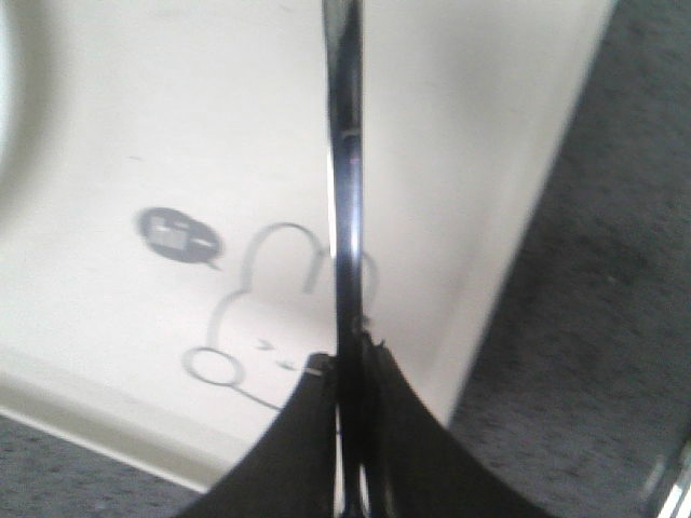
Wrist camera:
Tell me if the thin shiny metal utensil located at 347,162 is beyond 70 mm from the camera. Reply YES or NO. YES
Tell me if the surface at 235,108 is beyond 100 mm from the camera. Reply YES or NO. YES
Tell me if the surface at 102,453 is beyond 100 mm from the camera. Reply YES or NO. YES
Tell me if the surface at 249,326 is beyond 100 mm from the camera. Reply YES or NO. YES
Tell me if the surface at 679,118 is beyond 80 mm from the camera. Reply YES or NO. YES
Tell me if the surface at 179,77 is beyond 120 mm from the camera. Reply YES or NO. YES
